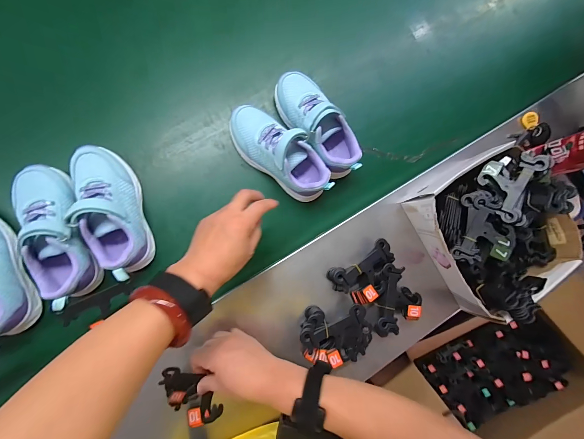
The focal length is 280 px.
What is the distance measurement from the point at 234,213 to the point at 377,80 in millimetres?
404

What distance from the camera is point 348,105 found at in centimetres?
51.6

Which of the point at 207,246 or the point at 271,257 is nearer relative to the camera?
the point at 207,246

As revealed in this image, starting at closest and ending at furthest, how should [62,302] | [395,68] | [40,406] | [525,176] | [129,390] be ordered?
[40,406]
[129,390]
[62,302]
[525,176]
[395,68]

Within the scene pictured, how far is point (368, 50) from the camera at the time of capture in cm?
53.9

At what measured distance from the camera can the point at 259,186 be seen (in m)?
0.47

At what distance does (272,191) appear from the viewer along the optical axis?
47.2 cm

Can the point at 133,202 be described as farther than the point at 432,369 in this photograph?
No

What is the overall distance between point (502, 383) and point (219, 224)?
1060mm

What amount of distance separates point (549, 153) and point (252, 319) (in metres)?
0.56

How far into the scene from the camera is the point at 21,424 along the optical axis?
16.7 centimetres

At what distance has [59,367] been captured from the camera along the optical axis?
199mm

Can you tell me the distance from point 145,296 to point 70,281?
7.03 inches

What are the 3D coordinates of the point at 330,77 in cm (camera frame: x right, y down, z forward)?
(7.1, -26.4, 51.3)

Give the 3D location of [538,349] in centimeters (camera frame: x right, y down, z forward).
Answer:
(77.0, 40.6, 86.1)

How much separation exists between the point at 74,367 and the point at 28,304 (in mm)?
282

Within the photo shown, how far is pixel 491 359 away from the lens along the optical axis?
2.875ft

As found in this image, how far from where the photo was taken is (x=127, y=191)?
40.1 centimetres

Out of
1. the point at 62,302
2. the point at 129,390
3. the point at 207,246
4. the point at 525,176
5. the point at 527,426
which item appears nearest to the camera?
the point at 129,390

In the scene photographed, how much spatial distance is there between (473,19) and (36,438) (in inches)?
33.27

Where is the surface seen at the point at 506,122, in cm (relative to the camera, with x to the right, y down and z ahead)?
(41.7, -18.7, 53.6)

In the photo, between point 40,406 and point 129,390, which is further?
point 129,390

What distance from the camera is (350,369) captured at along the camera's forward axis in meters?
0.64
